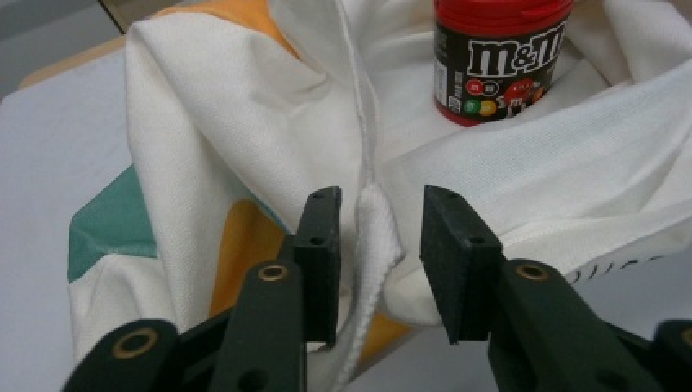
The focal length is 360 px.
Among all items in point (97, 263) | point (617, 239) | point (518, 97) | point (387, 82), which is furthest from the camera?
point (387, 82)

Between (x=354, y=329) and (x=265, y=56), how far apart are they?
0.108 meters

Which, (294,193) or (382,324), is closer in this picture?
(294,193)

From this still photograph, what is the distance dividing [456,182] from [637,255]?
0.069m

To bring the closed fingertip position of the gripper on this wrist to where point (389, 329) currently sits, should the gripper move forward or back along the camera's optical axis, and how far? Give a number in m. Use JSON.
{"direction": "forward", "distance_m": 0.029}

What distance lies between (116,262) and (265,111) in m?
0.093

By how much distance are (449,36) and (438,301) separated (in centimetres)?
13.4

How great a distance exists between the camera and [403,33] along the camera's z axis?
24.8cm

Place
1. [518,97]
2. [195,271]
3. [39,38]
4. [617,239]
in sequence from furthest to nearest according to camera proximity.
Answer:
[39,38], [518,97], [617,239], [195,271]

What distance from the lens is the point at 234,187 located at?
13.8 centimetres

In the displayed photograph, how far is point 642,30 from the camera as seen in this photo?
0.157 m

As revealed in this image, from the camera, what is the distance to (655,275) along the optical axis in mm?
141

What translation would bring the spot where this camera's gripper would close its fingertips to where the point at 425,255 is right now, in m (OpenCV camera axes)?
(0.013, 0.009, -0.014)

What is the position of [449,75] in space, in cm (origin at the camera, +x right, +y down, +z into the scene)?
(5.4, -6.3, 18.5)

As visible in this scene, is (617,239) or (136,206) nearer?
(617,239)

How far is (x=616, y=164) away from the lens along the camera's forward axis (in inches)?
5.17

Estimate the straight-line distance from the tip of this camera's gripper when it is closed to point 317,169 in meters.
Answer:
0.026

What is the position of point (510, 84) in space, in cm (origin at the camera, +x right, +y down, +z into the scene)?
(8.1, -5.6, 17.6)

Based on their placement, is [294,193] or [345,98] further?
[345,98]

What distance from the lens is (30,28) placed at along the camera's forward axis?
1065mm

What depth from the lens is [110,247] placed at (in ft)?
0.510

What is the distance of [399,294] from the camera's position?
11.4cm

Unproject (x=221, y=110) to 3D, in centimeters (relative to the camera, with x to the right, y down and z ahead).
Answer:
(-4.4, -3.0, 12.3)

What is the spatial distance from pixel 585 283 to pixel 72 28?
1.483 metres

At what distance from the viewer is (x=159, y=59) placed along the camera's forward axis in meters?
0.128

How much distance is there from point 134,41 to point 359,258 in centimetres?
11.5

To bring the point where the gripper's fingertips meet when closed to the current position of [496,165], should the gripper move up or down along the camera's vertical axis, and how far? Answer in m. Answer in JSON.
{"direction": "up", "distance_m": 0.019}
